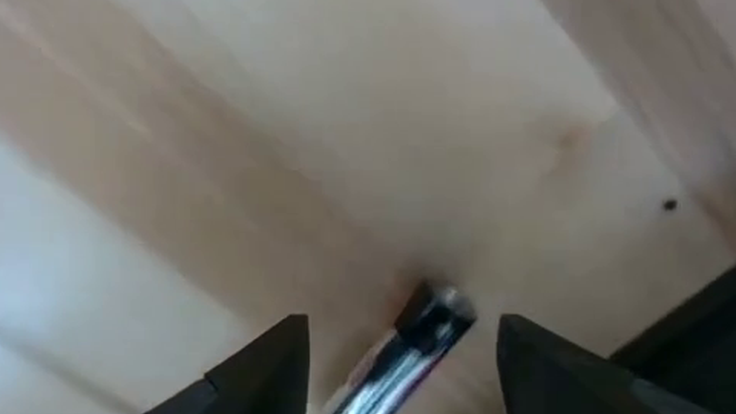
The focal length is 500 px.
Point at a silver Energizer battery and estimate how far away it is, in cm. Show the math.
Location: (434, 321)
Opposite edges: (365, 356), (408, 393)
Size in pixels = sqrt((408 - 365)^2 + (393 - 356)^2) = 57 px
Actual size: about 1.3 cm
Distance = focal length * actual size / size in pixels = 500 * 1.3 / 57 = 11.4 cm
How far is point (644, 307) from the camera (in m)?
0.114
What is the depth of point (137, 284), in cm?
11.2
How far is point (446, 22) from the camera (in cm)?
8.7
